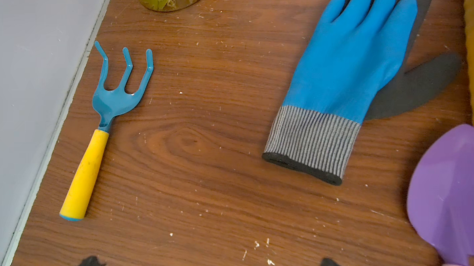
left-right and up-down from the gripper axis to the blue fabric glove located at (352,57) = right by 15.7 centimetres, up by 4.9 centimetres
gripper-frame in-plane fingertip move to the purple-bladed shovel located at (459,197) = right by 22.0 centimetres, down by 4.4 centimetres
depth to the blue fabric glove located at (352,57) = 23.9 centimetres
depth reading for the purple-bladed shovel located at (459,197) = 19.3 centimetres
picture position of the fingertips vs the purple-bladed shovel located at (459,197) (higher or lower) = lower
